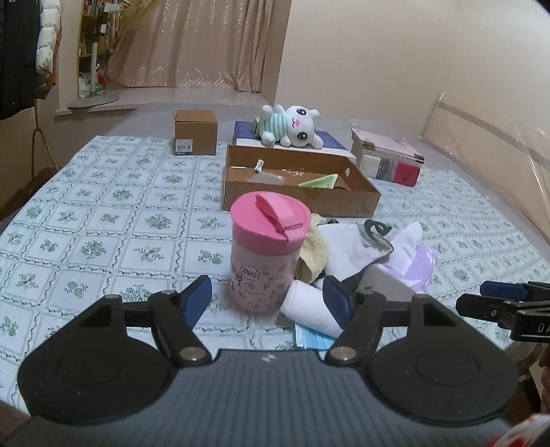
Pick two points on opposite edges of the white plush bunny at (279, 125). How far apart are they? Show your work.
True size: about 17.1 cm
Endpoints: (254, 125), (314, 127)
Size in the image = sqrt((314 - 254)^2 + (127 - 125)^2) = 60 px
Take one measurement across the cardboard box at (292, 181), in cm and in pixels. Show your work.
True size: about 35.6 cm
Endpoints: (225, 177), (373, 186)
Size in the image = sqrt((373 - 225)^2 + (186 - 177)^2) = 148 px
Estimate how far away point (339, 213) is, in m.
0.537
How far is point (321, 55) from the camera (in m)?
1.300
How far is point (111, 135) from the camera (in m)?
0.755
